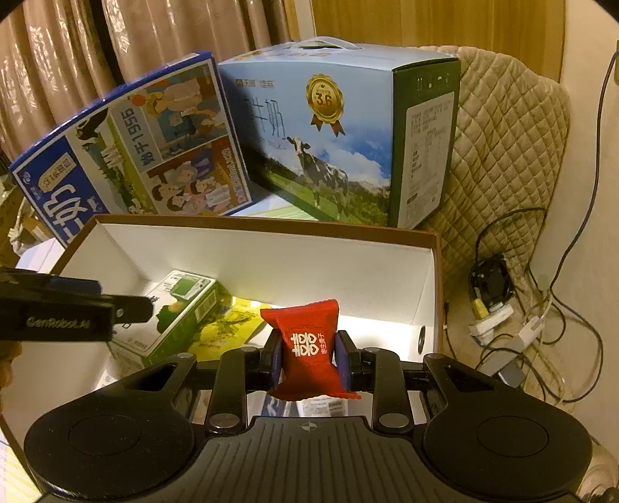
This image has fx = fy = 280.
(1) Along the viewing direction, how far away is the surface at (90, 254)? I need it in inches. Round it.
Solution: 10 inches
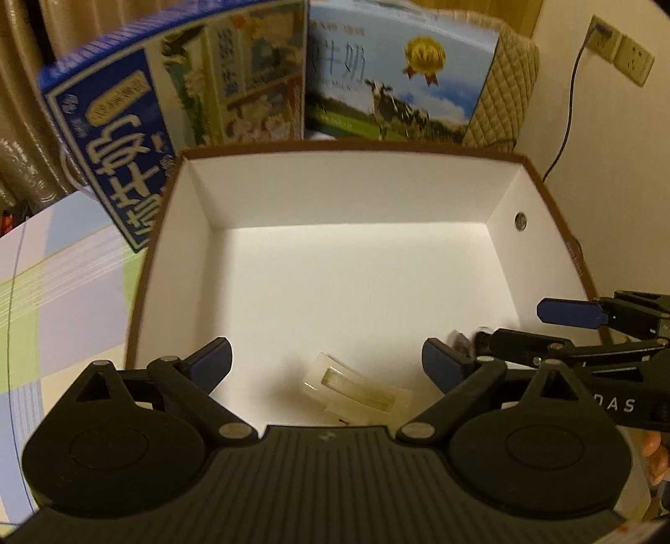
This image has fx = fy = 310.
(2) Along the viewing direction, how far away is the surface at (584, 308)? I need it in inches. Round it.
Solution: 6 inches
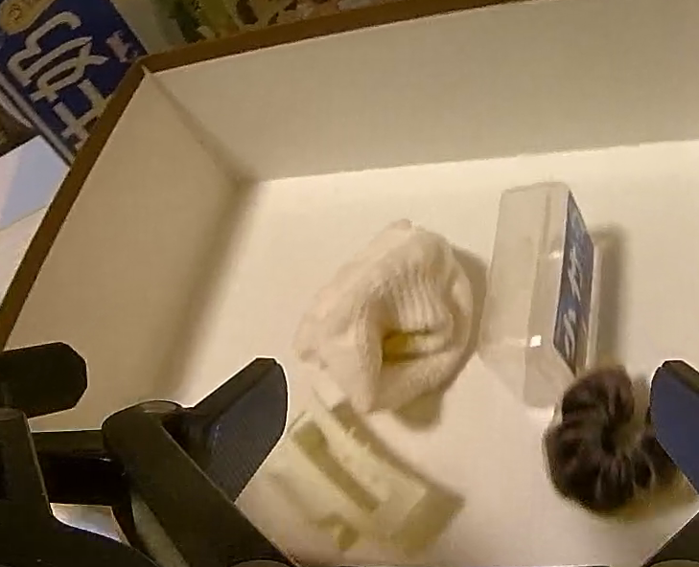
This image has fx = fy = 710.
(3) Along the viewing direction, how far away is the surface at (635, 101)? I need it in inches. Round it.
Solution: 13 inches
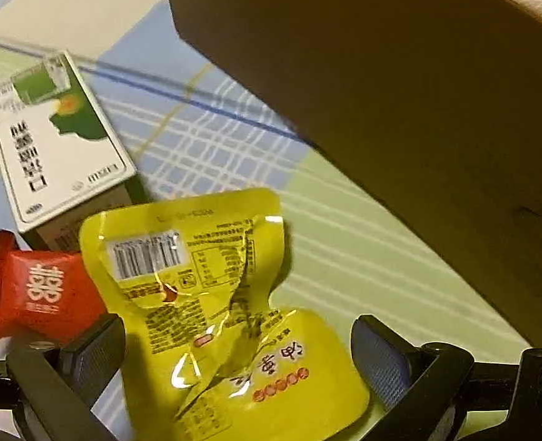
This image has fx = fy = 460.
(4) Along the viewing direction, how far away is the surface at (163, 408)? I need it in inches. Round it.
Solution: 6 inches
